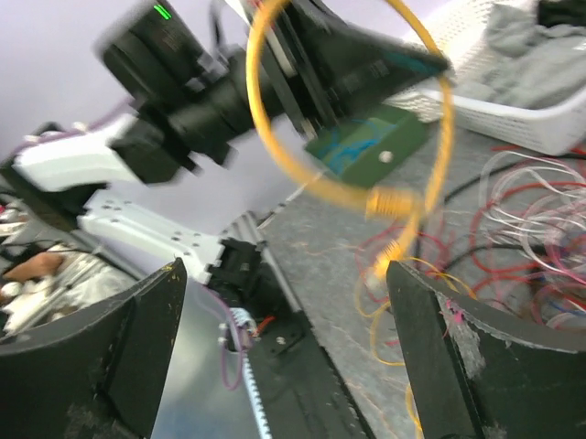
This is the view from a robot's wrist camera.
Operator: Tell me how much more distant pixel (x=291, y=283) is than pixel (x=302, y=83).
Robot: 15.2 inches
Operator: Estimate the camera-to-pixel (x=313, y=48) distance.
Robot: 9.3 inches
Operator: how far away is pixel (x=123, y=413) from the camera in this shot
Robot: 3.6 inches
